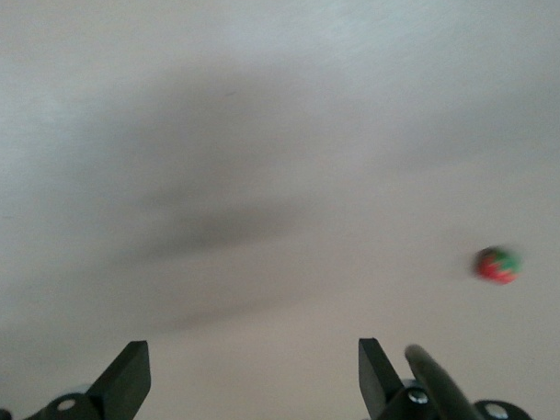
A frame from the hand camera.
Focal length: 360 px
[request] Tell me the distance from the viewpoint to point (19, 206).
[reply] 33 cm from the camera.
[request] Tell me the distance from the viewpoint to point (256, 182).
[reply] 33 cm from the camera.
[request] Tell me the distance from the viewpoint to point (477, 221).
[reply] 34 cm from the camera.
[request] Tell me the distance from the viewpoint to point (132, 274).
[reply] 36 cm from the camera.
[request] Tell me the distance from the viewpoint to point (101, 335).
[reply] 39 cm from the camera.
